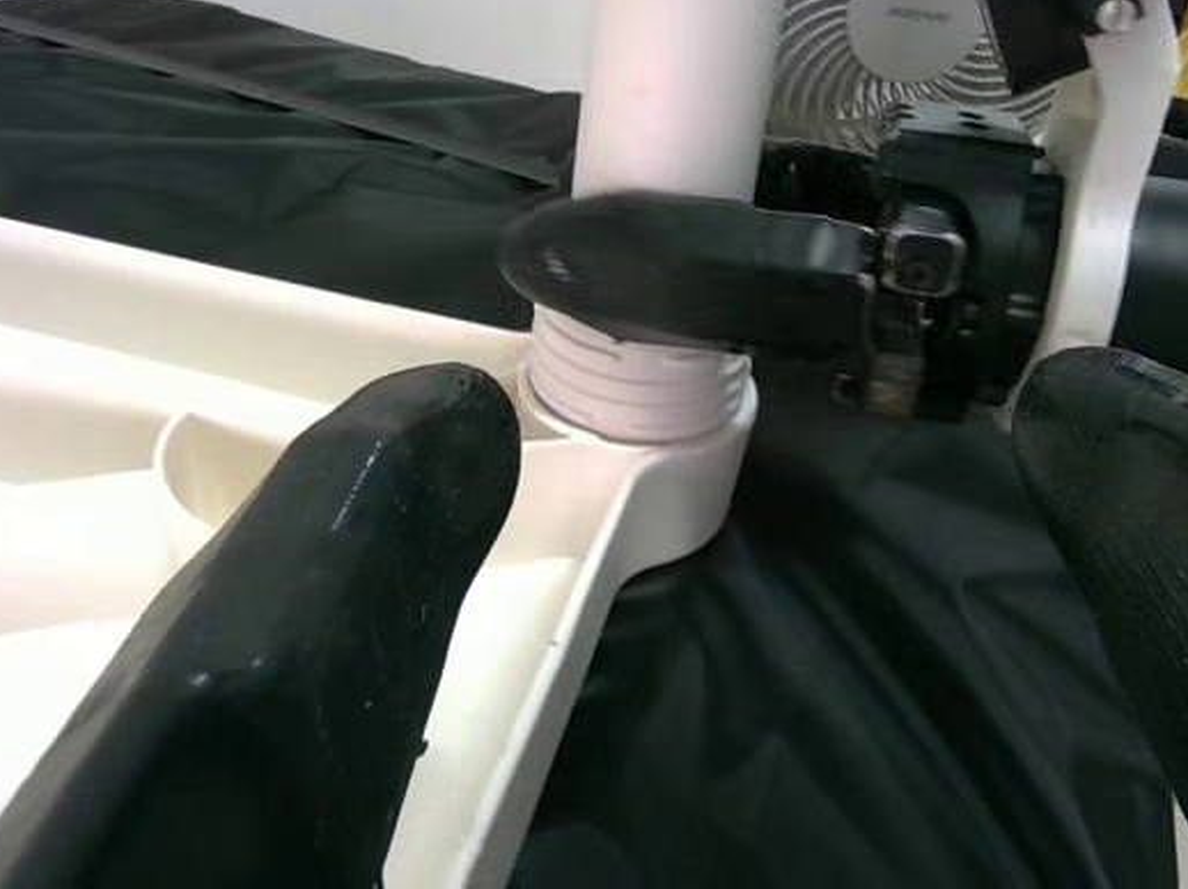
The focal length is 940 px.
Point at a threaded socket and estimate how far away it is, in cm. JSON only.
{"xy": [636, 399], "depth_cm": 19.7}
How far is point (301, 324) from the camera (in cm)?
21.2
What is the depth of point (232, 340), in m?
0.214
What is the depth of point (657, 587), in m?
0.198
